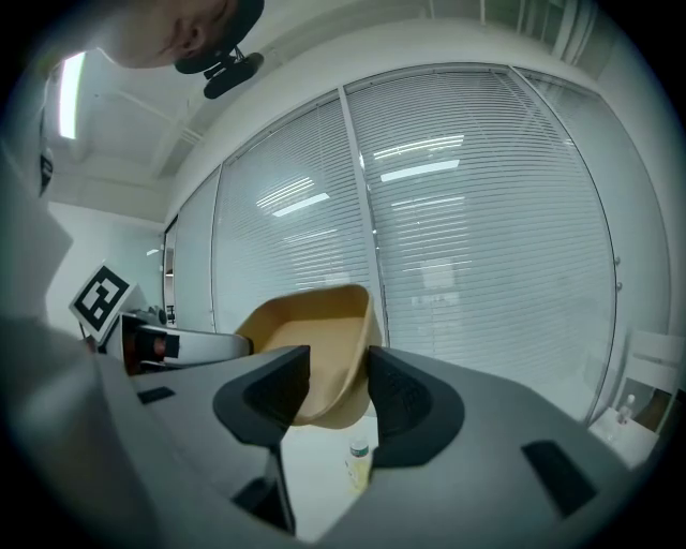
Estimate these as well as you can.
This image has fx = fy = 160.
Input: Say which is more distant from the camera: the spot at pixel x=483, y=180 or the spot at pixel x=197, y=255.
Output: The spot at pixel x=197, y=255
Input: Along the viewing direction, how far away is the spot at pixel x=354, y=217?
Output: About 57.2 cm
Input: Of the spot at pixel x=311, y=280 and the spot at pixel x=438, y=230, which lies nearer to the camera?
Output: The spot at pixel x=438, y=230
